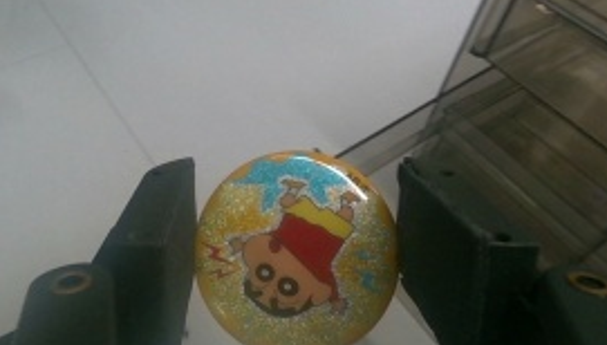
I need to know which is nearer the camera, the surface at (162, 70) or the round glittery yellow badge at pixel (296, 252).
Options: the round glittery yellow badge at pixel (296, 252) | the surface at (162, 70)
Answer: the round glittery yellow badge at pixel (296, 252)
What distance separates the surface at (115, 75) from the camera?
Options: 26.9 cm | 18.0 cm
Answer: 26.9 cm
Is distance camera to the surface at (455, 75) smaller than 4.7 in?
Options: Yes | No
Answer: No
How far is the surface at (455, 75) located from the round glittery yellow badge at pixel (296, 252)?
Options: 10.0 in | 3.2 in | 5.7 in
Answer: 5.7 in
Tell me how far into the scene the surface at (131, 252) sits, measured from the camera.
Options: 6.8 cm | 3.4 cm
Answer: 6.8 cm
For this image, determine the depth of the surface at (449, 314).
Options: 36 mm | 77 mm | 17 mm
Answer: 77 mm
